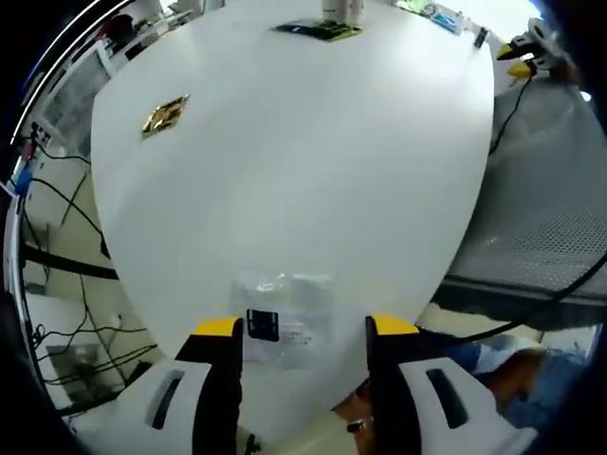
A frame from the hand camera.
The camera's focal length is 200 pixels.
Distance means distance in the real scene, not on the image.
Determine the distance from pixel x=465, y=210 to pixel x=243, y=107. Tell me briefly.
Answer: The 3D distance between pixel x=465, y=210 and pixel x=243, y=107 comes to 9.3 in.
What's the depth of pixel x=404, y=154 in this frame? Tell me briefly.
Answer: Pixel x=404, y=154 has a depth from the camera of 6.1 in.
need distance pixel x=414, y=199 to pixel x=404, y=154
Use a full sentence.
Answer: Measured in 3D, the distance from pixel x=414, y=199 to pixel x=404, y=154 is 1.7 in.
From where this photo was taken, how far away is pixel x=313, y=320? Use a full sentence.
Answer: The distance between the camera and pixel x=313, y=320 comes out to 4.8 in.
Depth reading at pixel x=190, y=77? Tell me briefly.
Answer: Pixel x=190, y=77 sits 8.1 in from the camera.
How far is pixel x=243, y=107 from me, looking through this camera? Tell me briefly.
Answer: Pixel x=243, y=107 has a depth from the camera of 6.9 in.
